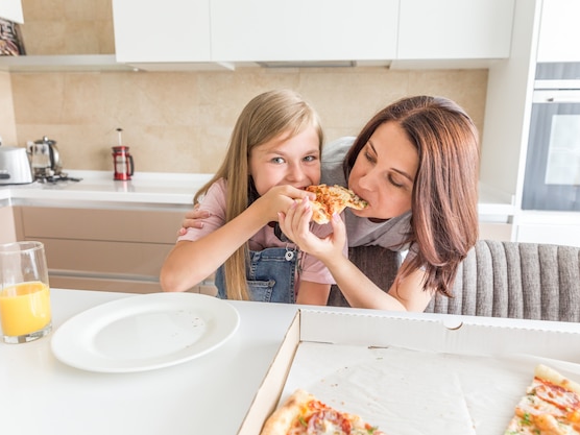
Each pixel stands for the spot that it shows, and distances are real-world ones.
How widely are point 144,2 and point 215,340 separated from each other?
79.4 inches

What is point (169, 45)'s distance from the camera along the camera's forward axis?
212 cm

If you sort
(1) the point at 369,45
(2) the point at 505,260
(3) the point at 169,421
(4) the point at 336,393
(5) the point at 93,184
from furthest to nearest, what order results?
(5) the point at 93,184 > (1) the point at 369,45 > (2) the point at 505,260 > (4) the point at 336,393 > (3) the point at 169,421

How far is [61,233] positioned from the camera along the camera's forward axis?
7.36ft

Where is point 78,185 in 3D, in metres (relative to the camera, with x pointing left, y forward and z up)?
(1.21, 2.42, 0.19)

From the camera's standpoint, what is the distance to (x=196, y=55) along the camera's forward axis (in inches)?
83.1

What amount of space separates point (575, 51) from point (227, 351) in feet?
6.10

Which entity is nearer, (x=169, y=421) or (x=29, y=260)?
(x=169, y=421)

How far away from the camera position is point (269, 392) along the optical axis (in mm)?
542

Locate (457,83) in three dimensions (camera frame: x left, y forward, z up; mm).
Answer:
(-945, 2318, 753)

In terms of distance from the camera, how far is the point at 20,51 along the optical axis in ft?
8.65

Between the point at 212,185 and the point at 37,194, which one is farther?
the point at 37,194

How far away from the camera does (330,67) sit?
7.81 feet

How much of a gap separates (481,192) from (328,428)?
1.87 m

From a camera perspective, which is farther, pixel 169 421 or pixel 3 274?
pixel 3 274

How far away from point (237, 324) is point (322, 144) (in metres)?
0.64

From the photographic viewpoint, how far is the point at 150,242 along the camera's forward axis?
2152 millimetres

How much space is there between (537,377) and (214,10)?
79.7 inches

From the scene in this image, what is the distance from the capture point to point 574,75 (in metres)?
1.70

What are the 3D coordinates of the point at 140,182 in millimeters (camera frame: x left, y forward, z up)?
(909, 2558, 216)

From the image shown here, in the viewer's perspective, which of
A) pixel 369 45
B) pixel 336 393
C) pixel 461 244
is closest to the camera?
pixel 336 393

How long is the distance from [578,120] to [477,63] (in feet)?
1.92

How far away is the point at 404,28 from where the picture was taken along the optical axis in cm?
193
